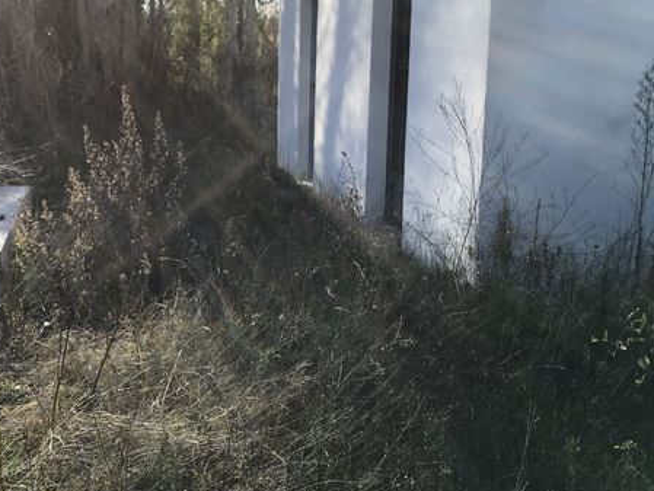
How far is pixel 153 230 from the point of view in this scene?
4.81 m

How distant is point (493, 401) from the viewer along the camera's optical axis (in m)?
3.14

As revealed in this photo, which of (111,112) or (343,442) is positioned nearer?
(343,442)

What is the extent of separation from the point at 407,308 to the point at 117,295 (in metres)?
1.68

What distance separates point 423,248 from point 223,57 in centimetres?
960

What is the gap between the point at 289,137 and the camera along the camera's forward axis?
909 cm

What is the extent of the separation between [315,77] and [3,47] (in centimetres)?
345

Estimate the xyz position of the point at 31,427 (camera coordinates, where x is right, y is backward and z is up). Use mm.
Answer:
(-1097, -2759, -676)

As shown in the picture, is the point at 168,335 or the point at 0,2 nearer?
the point at 168,335

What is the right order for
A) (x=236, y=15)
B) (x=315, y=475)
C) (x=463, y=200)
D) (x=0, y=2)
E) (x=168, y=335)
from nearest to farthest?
(x=315, y=475) → (x=168, y=335) → (x=463, y=200) → (x=0, y=2) → (x=236, y=15)

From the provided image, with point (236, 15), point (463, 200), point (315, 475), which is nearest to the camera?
point (315, 475)

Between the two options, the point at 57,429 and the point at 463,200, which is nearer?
the point at 57,429

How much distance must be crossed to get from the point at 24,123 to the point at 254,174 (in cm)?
256

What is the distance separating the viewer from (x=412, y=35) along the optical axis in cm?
530

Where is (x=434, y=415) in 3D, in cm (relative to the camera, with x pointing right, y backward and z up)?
(40, -295, -65)

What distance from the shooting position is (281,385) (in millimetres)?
3089

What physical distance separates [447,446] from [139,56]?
9405mm

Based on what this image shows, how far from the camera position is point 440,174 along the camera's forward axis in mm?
5045

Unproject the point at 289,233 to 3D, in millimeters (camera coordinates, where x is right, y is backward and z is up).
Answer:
(-289, -5735, 88)

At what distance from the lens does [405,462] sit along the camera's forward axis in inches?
107

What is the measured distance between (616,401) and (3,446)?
2.37 metres

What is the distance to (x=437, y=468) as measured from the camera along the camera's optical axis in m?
2.73

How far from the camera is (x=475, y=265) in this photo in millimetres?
4465
